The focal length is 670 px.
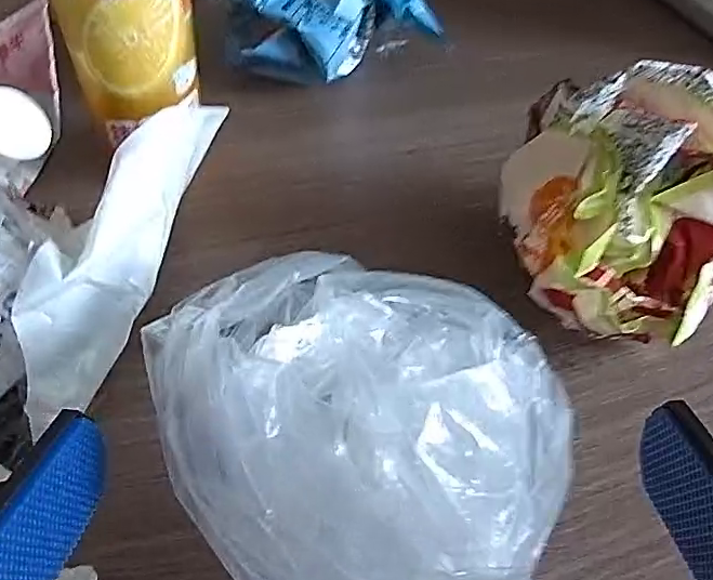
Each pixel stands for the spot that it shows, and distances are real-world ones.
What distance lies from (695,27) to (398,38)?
0.164 metres

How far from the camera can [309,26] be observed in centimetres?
22.9

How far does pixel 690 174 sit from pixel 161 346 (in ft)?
0.415

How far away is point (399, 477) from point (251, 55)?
195mm

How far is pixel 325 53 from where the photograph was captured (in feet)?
0.787

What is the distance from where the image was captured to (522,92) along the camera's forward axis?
0.259 m

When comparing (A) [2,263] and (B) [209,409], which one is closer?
(B) [209,409]

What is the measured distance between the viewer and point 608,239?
14.2 cm

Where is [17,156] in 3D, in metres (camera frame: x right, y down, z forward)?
(-0.108, -0.040, 0.189)

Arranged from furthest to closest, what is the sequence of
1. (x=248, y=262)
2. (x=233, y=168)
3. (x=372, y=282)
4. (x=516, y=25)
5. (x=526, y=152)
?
(x=516, y=25) → (x=233, y=168) → (x=248, y=262) → (x=526, y=152) → (x=372, y=282)

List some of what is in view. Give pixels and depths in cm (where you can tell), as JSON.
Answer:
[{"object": "puffy clear plastic bag", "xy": [365, 455]}, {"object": "orange cup", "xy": [132, 33], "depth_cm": 18.0}, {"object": "balled colourful wrapper", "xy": [635, 216], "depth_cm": 14.4}]

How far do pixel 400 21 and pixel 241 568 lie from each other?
0.208 meters

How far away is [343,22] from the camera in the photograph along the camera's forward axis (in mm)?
232

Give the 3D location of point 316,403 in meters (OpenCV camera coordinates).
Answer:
(-0.007, 0.019, 0.108)

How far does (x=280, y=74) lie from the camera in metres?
0.263

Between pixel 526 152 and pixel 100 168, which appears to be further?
pixel 100 168

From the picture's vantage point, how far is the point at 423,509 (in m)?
0.100

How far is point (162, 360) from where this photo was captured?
0.122m
